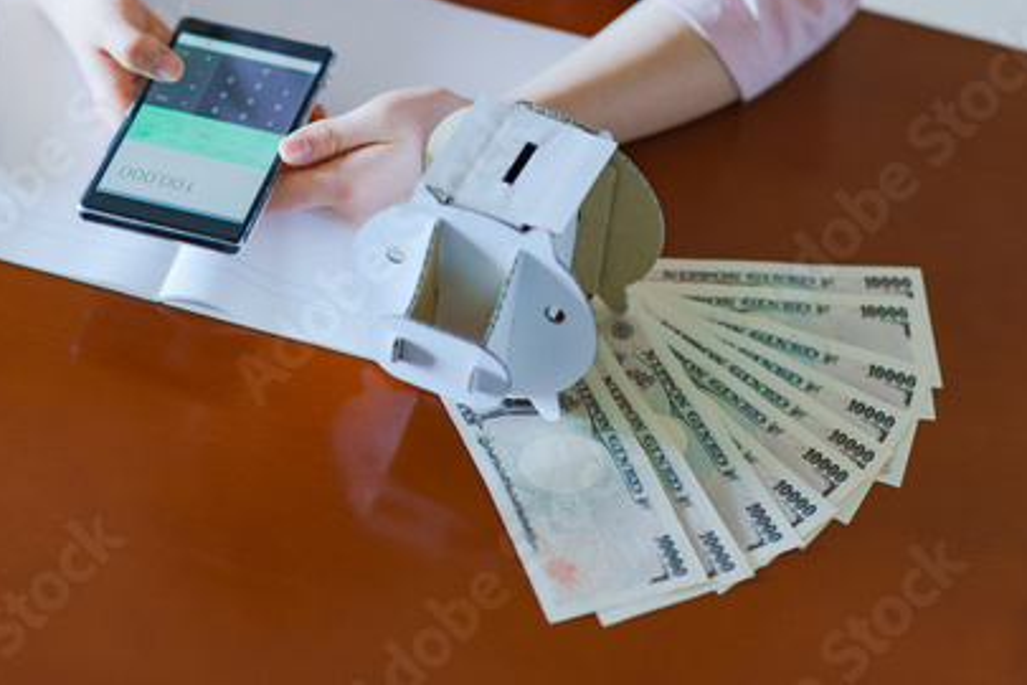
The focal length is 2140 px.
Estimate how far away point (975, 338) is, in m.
1.043
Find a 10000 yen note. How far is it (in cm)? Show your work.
Position in the image: (827, 318)
Edge pixels: (637, 285), (931, 341)
Apparent size = √((931 - 637)² + (341 - 285)²) = 299 px
Real size ≈ 14.6 cm
Distance = focal length × real size / apparent size = 2140 × 14.6 / 299 = 104.5 cm
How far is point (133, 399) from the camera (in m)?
0.982
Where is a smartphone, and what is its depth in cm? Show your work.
Position in the image: (209, 135)
Edge pixels: (128, 227), (292, 41)
Apparent size = √((292 - 128)² + (227 - 41)²) = 248 px
Real size ≈ 12.0 cm
Distance = focal length × real size / apparent size = 2140 × 12.0 / 248 = 103.5 cm
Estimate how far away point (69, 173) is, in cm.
105.8
